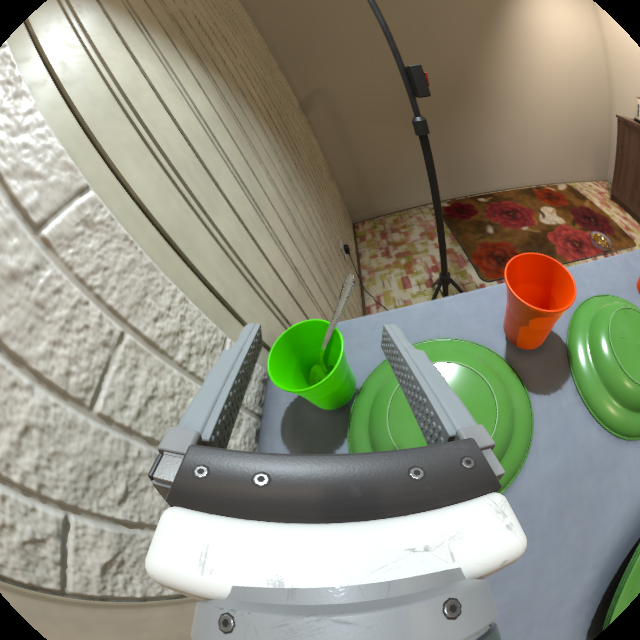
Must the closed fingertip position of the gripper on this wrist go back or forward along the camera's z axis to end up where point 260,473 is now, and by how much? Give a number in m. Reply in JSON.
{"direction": "back", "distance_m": 0.117}

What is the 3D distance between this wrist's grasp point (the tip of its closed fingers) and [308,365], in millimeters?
153

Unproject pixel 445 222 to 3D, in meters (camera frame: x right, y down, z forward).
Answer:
(0.879, -0.683, 1.536)

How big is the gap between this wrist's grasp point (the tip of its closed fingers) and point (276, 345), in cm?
11.9

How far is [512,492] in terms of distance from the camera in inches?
5.96

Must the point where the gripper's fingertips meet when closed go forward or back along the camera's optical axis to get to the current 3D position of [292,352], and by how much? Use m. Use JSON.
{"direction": "forward", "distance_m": 0.124}

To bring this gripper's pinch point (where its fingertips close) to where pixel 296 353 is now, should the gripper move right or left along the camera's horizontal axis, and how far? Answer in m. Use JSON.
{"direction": "left", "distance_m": 0.029}

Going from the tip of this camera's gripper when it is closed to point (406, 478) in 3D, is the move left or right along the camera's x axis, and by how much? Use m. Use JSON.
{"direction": "right", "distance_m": 0.019}

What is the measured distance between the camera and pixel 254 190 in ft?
1.50

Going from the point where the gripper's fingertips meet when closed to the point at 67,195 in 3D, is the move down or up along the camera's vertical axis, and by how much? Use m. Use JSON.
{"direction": "up", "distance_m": 0.113}

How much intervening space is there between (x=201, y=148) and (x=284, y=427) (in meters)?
0.43

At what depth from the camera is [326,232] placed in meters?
0.98

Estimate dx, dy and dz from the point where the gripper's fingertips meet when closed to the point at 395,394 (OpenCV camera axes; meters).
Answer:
(0.074, 0.064, 0.070)

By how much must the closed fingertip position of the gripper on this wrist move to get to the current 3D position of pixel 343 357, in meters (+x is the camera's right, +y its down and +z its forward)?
(0.021, 0.026, 0.074)

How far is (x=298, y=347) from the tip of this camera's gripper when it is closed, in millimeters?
131

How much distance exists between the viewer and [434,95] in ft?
3.60

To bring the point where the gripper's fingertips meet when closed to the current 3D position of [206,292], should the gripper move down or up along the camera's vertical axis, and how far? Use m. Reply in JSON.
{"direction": "up", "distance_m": 0.044}

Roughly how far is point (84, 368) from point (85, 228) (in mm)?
115

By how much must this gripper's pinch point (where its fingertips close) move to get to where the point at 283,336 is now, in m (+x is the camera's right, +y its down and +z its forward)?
(-0.042, 0.008, 0.111)

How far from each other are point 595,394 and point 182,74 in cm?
76.0
